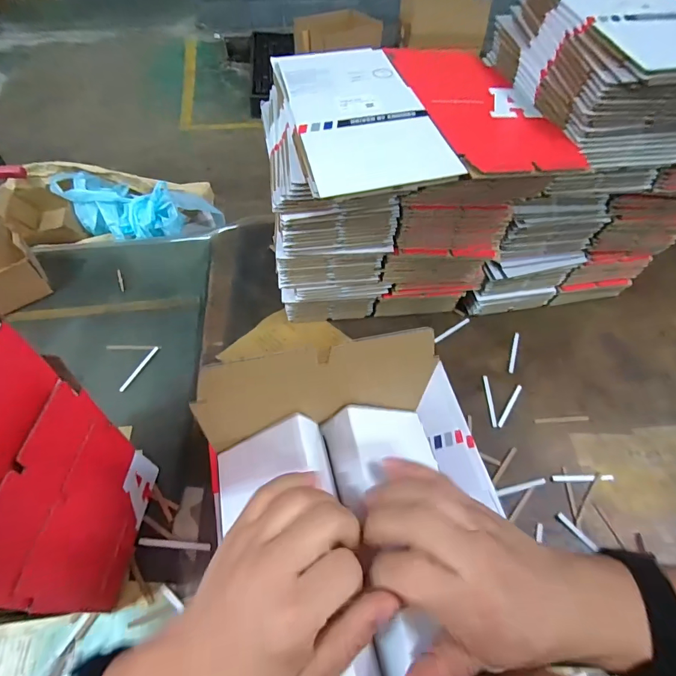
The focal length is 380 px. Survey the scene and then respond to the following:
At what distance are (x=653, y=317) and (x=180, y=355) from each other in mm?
925

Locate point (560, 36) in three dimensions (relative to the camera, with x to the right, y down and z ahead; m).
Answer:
(0.309, -0.421, 0.516)

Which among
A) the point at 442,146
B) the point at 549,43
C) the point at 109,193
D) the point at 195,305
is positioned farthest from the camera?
the point at 109,193

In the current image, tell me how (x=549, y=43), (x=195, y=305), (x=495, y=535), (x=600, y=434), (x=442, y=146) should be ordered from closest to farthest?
(x=495, y=535)
(x=442, y=146)
(x=549, y=43)
(x=600, y=434)
(x=195, y=305)

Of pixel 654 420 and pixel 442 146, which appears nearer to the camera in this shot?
pixel 442 146

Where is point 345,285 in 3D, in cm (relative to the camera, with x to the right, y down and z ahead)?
(1.2, -9.3, 65.6)

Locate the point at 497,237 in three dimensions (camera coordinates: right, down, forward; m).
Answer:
(0.244, -0.157, 0.585)

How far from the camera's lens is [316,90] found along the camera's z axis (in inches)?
19.87

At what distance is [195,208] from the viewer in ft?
3.563

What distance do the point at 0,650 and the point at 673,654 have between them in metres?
0.670

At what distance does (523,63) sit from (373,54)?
0.762 feet

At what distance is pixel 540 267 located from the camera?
0.714 meters

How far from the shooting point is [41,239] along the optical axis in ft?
3.414

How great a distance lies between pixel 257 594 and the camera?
0.665 feet

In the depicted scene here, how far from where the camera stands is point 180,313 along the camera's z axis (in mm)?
754

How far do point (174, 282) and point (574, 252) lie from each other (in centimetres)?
78.8

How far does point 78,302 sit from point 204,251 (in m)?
0.269

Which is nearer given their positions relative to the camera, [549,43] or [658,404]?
[549,43]

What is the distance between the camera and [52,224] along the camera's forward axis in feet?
3.515

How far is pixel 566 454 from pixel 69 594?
678 millimetres

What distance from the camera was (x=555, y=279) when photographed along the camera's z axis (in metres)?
0.741

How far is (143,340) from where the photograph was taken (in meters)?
0.711

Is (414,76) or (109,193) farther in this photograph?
(109,193)
